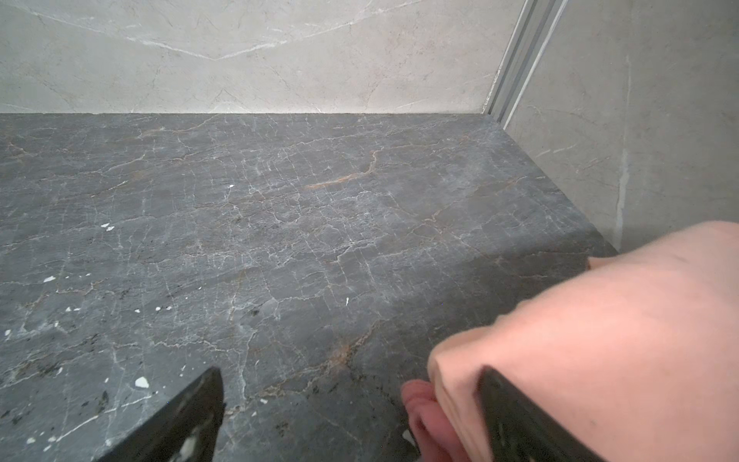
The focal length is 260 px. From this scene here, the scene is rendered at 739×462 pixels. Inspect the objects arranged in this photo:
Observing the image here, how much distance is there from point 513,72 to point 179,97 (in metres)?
0.51

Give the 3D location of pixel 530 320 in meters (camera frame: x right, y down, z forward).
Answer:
(0.066, 0.031, 0.096)

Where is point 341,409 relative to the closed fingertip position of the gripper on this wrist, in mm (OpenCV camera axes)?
(-6, 49, 60)

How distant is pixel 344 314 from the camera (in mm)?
192

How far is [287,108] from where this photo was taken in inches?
16.43

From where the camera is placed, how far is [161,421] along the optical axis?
2.69 inches

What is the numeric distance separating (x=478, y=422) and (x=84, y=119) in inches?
20.62

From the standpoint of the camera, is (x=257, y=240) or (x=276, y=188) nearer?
(x=257, y=240)

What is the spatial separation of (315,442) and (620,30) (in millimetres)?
467

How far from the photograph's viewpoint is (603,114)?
30.5 cm

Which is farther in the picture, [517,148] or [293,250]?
[517,148]

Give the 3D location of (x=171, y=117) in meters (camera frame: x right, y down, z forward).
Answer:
(-0.255, -0.150, 0.363)

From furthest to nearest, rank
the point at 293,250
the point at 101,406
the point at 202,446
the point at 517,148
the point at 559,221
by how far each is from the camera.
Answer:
the point at 517,148 > the point at 559,221 > the point at 293,250 > the point at 101,406 > the point at 202,446

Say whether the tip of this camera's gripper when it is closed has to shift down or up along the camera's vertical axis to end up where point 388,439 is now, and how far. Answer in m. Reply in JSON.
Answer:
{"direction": "down", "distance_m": 0.060}

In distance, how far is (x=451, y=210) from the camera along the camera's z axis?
10.68 inches

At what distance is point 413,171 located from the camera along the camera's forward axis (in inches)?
12.29

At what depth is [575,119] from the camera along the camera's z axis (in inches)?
13.24

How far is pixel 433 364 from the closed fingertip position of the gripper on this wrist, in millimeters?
32

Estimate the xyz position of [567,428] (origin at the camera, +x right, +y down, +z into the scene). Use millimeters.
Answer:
(68, 58, 82)

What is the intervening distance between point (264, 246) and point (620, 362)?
0.730ft

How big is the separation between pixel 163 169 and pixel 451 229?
0.32 meters

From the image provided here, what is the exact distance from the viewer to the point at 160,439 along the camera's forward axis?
0.06 meters

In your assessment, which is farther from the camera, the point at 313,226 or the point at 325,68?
the point at 325,68

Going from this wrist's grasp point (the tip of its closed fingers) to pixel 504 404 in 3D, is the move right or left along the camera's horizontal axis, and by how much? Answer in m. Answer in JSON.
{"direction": "right", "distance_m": 0.046}

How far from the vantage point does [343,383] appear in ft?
0.54

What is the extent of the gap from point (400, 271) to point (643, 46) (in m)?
0.34

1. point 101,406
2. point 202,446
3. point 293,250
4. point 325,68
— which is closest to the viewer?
point 202,446
